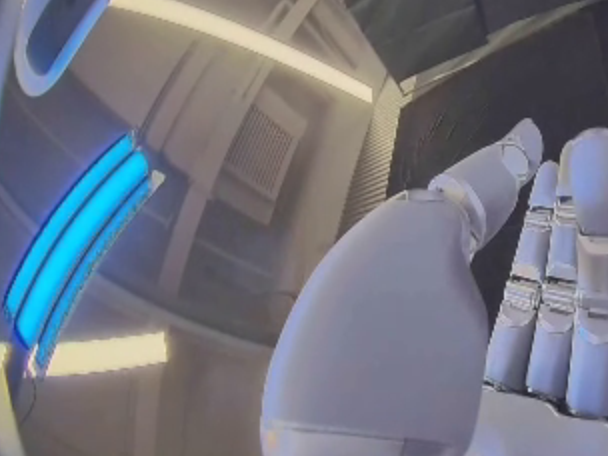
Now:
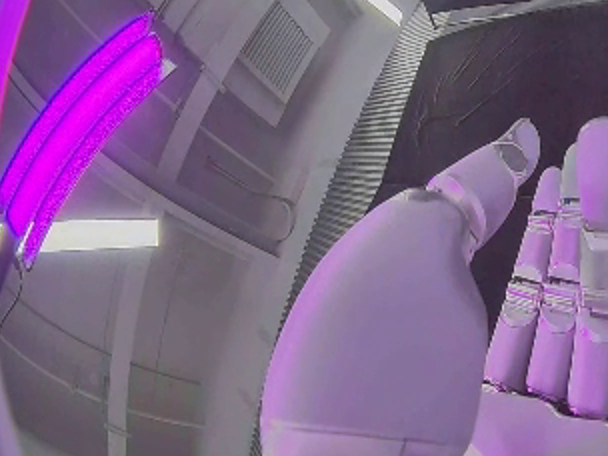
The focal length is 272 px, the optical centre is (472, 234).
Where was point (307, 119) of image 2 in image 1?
[297, 211]
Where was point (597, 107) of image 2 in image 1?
[571, 120]
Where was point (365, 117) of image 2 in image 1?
[352, 195]
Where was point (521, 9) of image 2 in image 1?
[480, 53]
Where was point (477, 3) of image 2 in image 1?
[438, 60]
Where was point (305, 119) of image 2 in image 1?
[295, 212]
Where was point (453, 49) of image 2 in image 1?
[424, 109]
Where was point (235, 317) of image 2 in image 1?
[253, 419]
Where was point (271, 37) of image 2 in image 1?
[251, 139]
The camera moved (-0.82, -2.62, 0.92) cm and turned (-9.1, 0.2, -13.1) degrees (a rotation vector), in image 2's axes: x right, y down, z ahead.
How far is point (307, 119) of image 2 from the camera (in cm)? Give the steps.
Same point in image 1: (297, 211)
Lens distortion: too large to triangulate
Depth ≈ 140.6 cm
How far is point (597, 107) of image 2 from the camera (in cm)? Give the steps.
Same point in image 1: (571, 120)
Lens distortion: too large to triangulate
Depth ≈ 78.3 cm
